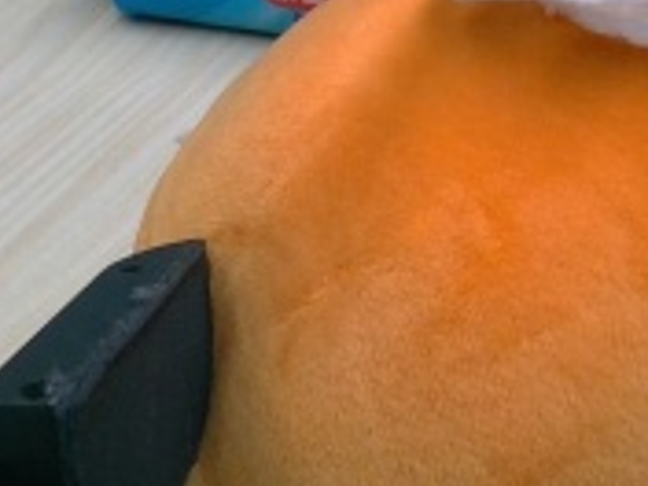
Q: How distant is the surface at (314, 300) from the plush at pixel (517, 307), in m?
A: approx. 0.021 meters
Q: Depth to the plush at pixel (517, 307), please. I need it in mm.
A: approx. 76 millimeters
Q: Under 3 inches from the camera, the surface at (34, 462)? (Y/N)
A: Y
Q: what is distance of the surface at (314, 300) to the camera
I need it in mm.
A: approx. 85 millimeters
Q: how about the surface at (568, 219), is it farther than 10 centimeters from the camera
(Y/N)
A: N
